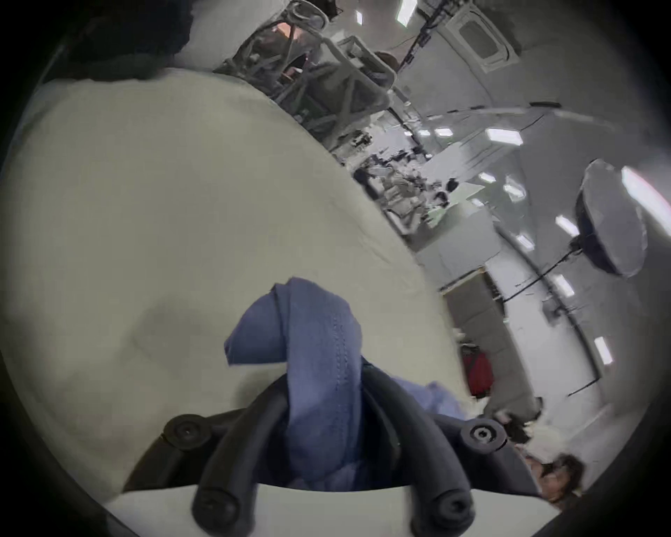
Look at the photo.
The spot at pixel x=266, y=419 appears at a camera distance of 5.4 centimetres.
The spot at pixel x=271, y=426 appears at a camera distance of 5.2 centimetres.
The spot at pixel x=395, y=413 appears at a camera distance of 5.8 centimetres.
